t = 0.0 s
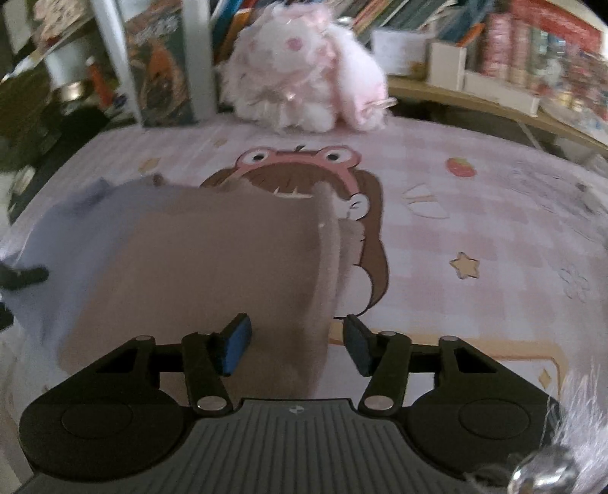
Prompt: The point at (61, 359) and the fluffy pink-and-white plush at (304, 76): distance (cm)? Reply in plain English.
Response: From the point at (61, 359) to the fluffy pink-and-white plush at (304, 76) it is 35.9 cm.

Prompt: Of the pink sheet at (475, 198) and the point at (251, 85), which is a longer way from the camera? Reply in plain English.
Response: Seen from the camera, of the pink sheet at (475, 198) and the point at (251, 85) the further one is the point at (251, 85).

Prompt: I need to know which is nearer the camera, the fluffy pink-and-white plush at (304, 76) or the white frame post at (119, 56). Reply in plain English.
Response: Depth-wise, of the fluffy pink-and-white plush at (304, 76) and the white frame post at (119, 56), the nearer is the fluffy pink-and-white plush.

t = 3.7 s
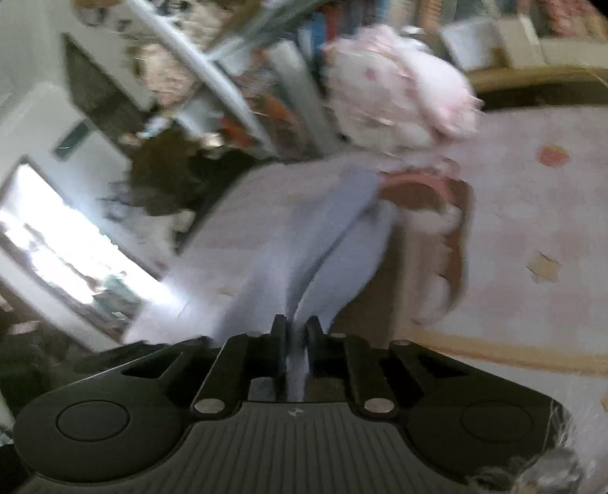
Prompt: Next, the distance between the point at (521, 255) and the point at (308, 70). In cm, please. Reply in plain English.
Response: The real-world distance between the point at (521, 255) and the point at (308, 70) is approximately 47.1 cm.

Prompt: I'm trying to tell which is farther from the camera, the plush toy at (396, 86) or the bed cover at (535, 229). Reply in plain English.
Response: Out of the plush toy at (396, 86) and the bed cover at (535, 229), the one further from the camera is the plush toy.

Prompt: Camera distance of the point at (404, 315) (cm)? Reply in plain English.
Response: The z-distance from the camera to the point at (404, 315) is 21.2 cm.

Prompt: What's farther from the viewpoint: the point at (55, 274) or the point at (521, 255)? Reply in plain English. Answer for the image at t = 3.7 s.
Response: Of the point at (55, 274) and the point at (521, 255), the more distant from the viewpoint is the point at (55, 274).

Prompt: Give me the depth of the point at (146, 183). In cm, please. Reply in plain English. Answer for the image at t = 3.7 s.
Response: The range from the camera to the point at (146, 183) is 74.7 cm.

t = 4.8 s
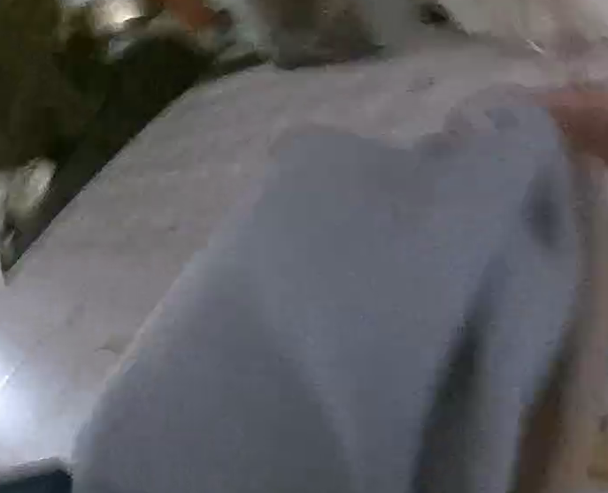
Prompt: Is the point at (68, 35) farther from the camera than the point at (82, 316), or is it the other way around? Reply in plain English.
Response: Measured from the camera, the farther of the point at (68, 35) and the point at (82, 316) is the point at (68, 35).

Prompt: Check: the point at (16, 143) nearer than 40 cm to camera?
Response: no

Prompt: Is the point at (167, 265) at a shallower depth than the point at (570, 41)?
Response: no

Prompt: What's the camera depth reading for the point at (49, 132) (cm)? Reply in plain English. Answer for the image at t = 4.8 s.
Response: The distance between the lens and the point at (49, 132) is 75.9 cm.

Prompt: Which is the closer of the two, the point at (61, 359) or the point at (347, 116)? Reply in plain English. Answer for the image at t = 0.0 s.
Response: Checking the point at (61, 359) against the point at (347, 116), the one with less depth is the point at (61, 359).

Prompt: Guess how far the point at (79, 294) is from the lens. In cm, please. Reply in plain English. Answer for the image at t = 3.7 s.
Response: The point at (79, 294) has a depth from the camera of 219.9 cm.

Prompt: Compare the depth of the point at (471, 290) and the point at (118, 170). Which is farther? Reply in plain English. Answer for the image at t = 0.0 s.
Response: When the point at (471, 290) and the point at (118, 170) are compared by camera distance, the farther is the point at (118, 170).

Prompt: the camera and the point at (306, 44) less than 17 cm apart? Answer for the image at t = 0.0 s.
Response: no

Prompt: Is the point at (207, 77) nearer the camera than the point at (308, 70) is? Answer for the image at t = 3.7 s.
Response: no

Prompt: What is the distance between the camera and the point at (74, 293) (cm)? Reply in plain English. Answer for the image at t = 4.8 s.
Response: Looking through the camera, the point at (74, 293) is about 50.7 cm away.

